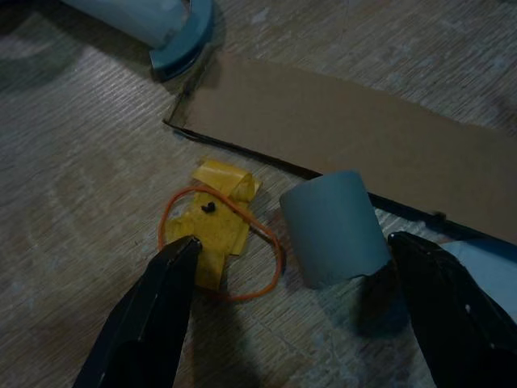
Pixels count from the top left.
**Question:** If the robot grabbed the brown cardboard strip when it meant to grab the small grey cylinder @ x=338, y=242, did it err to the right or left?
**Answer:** right

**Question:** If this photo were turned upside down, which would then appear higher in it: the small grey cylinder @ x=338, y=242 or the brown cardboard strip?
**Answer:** the small grey cylinder

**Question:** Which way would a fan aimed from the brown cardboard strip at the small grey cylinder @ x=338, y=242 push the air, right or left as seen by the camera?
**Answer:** left

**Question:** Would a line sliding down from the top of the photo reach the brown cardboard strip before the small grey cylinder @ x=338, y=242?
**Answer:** yes

